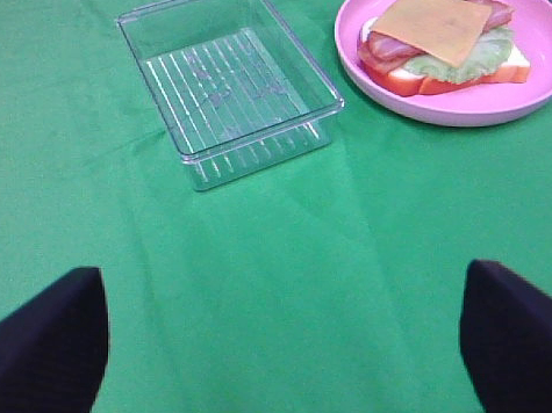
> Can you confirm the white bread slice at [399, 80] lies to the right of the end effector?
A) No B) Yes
B
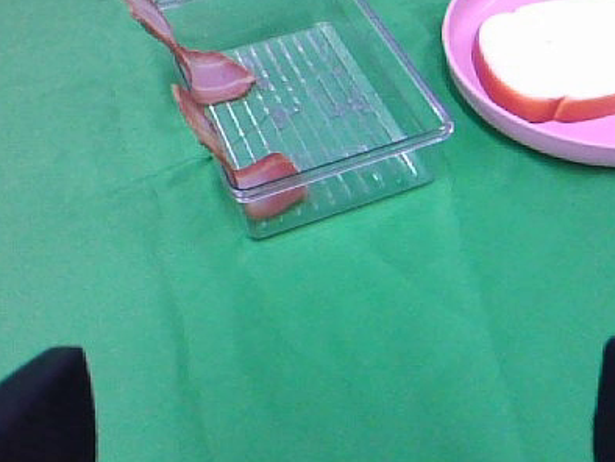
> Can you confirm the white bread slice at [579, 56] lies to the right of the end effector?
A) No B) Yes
B
